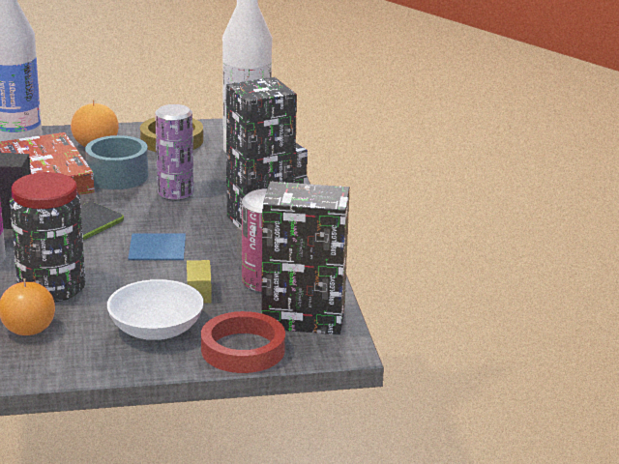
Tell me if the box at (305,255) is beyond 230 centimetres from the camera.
no
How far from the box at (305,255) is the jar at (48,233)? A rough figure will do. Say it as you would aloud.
thirty-two centimetres
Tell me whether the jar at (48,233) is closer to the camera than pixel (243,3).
yes
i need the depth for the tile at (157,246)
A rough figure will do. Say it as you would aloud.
one hundred eighty-one centimetres
